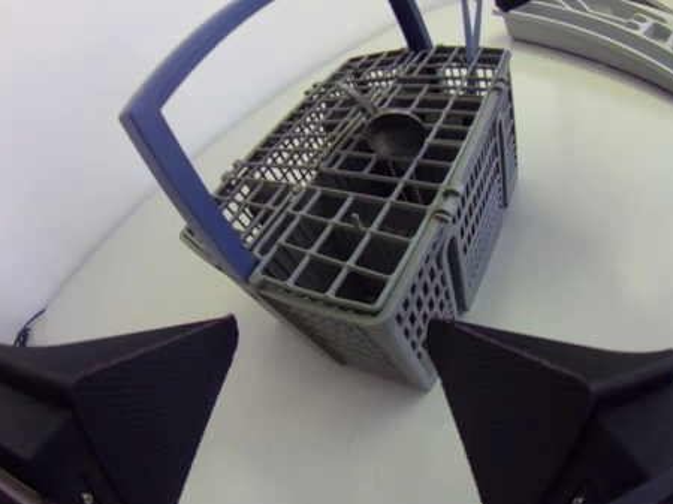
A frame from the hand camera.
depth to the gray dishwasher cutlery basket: 10.3 cm.
